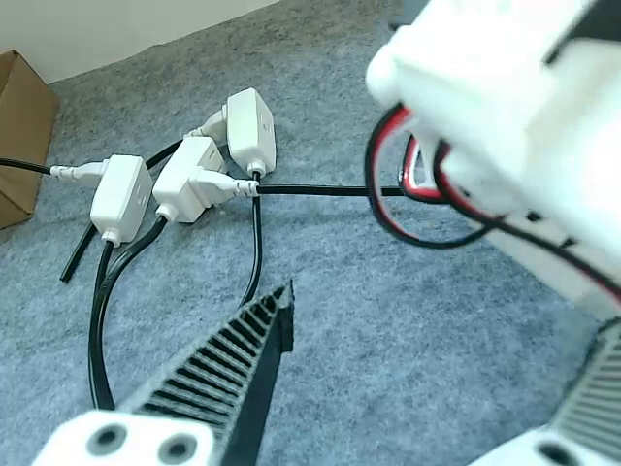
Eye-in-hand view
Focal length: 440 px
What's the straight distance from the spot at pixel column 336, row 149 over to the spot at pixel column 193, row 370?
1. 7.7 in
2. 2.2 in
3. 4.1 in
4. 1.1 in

1

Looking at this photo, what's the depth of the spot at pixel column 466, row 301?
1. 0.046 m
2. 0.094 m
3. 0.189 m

3

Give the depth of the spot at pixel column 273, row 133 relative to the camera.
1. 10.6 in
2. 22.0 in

1

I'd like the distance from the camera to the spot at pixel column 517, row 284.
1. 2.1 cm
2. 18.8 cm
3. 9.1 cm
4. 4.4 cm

2

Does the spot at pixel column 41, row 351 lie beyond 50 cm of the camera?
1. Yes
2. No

2

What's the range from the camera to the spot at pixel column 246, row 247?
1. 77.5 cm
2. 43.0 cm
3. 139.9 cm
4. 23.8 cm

4

